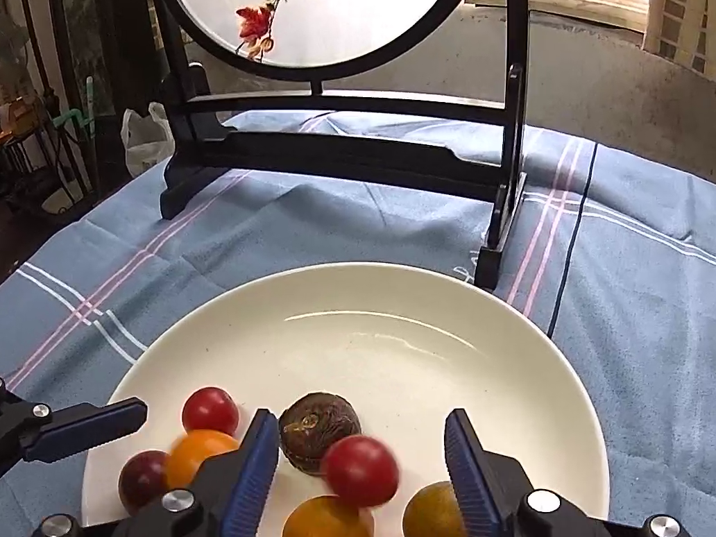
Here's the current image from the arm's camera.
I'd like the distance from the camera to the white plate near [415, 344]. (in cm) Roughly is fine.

25

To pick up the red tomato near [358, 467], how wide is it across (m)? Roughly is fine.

0.03

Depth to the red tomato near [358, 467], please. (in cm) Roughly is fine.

16

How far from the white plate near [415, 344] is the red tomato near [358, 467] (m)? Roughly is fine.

0.11

